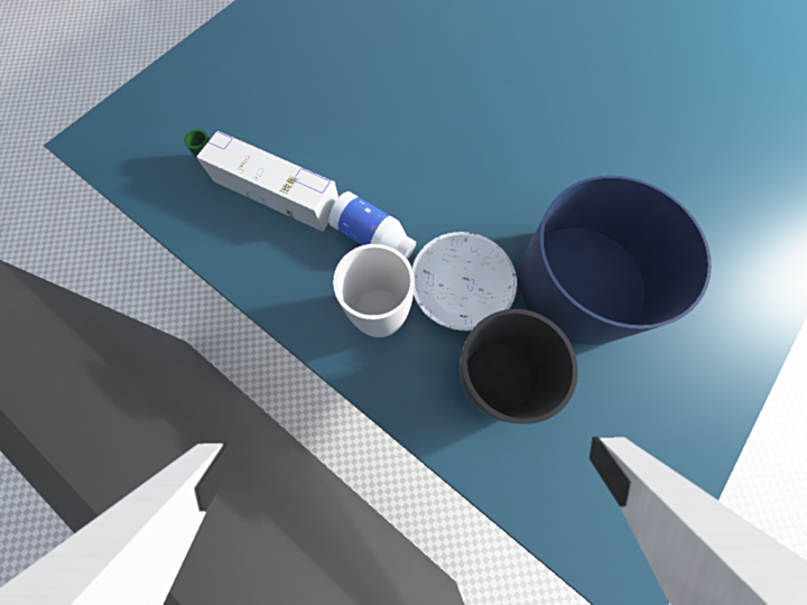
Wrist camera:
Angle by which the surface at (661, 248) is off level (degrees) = 86 deg
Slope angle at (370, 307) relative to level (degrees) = 0 deg
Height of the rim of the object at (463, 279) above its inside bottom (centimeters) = 3 centimetres
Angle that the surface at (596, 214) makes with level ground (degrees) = 86 deg
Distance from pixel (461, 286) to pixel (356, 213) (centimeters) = 17 centimetres
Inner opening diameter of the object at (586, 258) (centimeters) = 18 centimetres
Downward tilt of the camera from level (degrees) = 71 deg
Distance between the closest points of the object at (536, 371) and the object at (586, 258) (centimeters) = 3 centimetres
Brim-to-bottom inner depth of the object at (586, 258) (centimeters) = 11 centimetres
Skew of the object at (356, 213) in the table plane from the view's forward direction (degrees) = 57 deg
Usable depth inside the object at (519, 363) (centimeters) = 10 centimetres
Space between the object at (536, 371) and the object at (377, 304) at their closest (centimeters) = 7 centimetres
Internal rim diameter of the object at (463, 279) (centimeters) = 13 centimetres
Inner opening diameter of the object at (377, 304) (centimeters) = 8 centimetres
